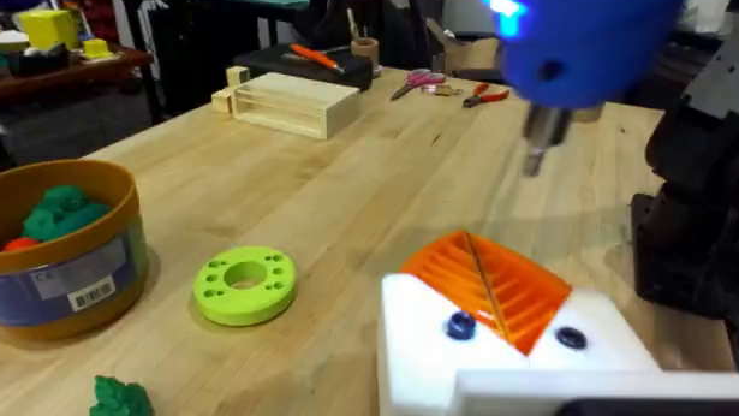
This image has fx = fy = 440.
> How far away does the spot at pixel (476,84) sit from the point where this was shot? Roughly is fine.
Approx. 940 mm.
> I'd like the distance from the camera to the spot at pixel (291,354). Roughly is fine.
Approx. 340 mm.
> What is the true 3D distance from the spot at pixel (476,84) to the spot at pixel (37,143)? Roughly is fine.
Approx. 2572 mm.
> Between the spot at pixel (37,143) and the spot at pixel (282,318), which is at greater depth?
The spot at pixel (37,143).
> Give the range difference of the spot at pixel (174,36) relative to the spot at pixel (609,241). Roughly is fine.
Approx. 1537 mm.
> How far away does the spot at pixel (514,223) sit from the point where this was shot? Roughly is fine.
Approx. 507 mm.
